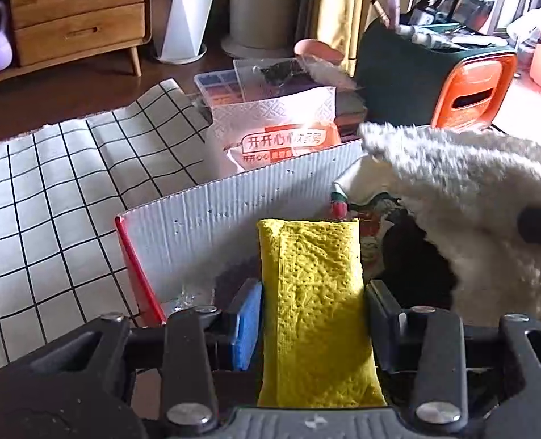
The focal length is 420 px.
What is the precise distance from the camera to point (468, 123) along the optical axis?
1.679 feet

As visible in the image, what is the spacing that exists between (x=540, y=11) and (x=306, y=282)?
283.6 cm

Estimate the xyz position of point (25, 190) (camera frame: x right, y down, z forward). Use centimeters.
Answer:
(-26.8, -2.6, 40.8)

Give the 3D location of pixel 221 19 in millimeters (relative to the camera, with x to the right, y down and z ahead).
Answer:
(-234, -883, 1741)

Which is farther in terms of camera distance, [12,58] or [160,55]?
[160,55]

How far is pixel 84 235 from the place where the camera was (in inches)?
14.71

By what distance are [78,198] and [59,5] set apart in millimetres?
1184

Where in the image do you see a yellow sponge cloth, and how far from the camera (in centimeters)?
(315, 307), 14.0 centimeters

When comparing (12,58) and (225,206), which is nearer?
(225,206)

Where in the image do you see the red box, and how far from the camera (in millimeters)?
(139, 271), 227 millimeters

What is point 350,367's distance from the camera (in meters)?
0.126

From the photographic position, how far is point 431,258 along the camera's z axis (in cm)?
24.3

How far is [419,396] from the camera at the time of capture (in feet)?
0.219

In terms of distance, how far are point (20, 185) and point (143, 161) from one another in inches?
5.78

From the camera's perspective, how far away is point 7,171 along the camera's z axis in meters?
0.427

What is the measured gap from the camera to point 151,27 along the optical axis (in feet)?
5.000

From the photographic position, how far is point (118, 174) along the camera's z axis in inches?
17.08

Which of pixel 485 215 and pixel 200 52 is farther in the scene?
pixel 200 52

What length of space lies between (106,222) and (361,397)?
0.327 m
